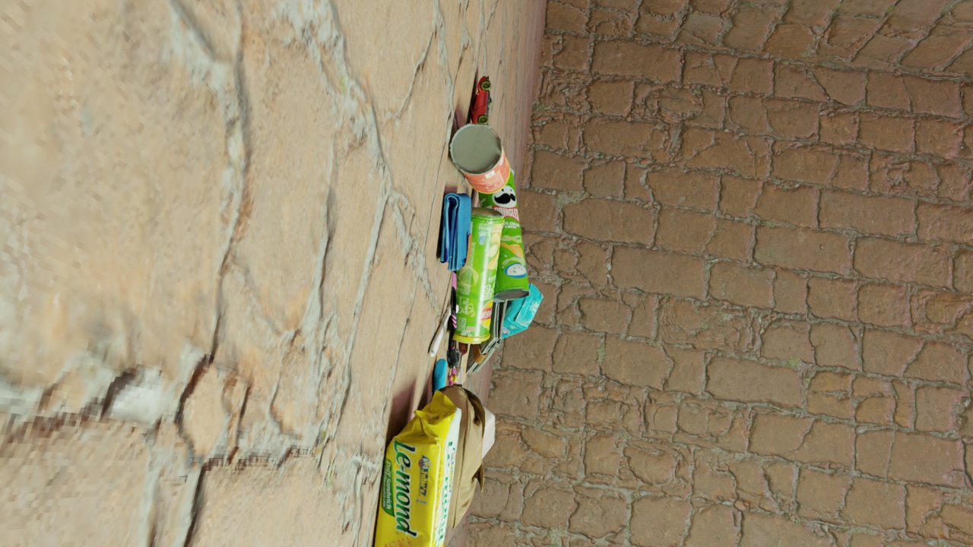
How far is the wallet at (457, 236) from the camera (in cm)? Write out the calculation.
Edge pixels: (458, 193), (453, 271)
Actual size parallel to the image plane ≈ 11.1 cm
Size in pixels = √((458 − 453)² + (271 − 193)²) = 78 px
Focal length ≈ 700 px
Depth = focal length × actual size ÷ size in pixels = 700 × 11.1 ÷ 78 = 99.6 cm
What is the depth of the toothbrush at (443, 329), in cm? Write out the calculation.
Edge pixels: (453, 313), (429, 355)
Actual size parallel to the image plane ≈ 7.4 cm
Size in pixels = √((453 − 429)² + (355 − 313)²) = 48 px
Depth = focal length × actual size ÷ size in pixels = 700 × 7.4 ÷ 48 = 107.9 cm
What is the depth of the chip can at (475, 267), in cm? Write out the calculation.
Edge pixels: (485, 208), (467, 344)
Actual size parallel to the image plane ≈ 22.7 cm
Size in pixels = √((485 − 467)² + (344 − 208)²) = 137 px
Depth = focal length × actual size ÷ size in pixels = 700 × 22.7 ÷ 137 = 116.0 cm
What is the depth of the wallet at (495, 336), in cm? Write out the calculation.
Edge pixels: (506, 302), (469, 374)
Actual size parallel to the image plane ≈ 14.6 cm
Size in pixels = √((506 − 469)² + (374 − 302)²) = 81 px
Depth = focal length × actual size ÷ size in pixels = 700 × 14.6 ÷ 81 = 126.2 cm
